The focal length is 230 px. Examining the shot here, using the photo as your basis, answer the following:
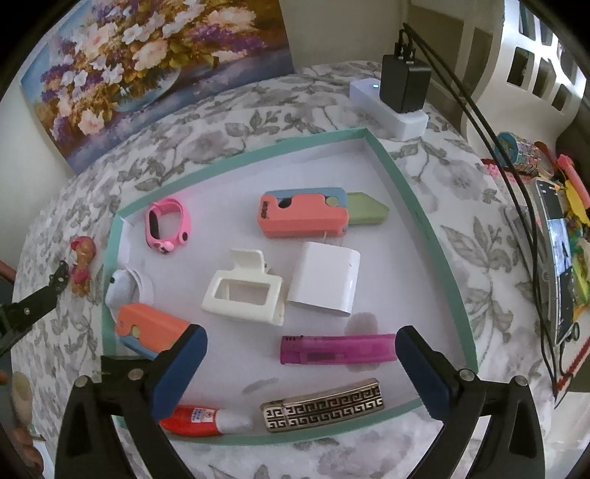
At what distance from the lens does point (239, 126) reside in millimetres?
261

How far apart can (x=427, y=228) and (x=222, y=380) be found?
19.3cm

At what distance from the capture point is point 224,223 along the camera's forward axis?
0.200 metres

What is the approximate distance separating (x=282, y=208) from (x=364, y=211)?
0.065 meters

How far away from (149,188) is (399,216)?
11.69 inches

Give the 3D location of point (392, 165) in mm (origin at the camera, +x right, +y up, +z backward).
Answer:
(80, 81, -172)

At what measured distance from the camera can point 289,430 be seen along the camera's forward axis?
12.0 cm

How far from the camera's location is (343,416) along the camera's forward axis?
0.392 feet

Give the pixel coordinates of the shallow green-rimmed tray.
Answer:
[406,264]

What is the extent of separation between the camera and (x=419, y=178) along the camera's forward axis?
19.7cm

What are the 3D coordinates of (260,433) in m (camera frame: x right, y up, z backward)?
(-0.029, -0.129, -0.131)

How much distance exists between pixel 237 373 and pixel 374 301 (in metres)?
0.116

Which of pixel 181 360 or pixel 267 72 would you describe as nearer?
pixel 181 360

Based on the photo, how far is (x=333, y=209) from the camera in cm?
16.7

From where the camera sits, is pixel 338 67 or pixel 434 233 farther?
pixel 338 67

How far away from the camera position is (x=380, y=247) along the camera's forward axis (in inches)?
6.78

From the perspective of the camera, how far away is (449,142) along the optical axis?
0.215 m

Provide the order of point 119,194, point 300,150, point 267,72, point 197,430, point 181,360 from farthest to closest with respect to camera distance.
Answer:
point 267,72
point 119,194
point 300,150
point 197,430
point 181,360
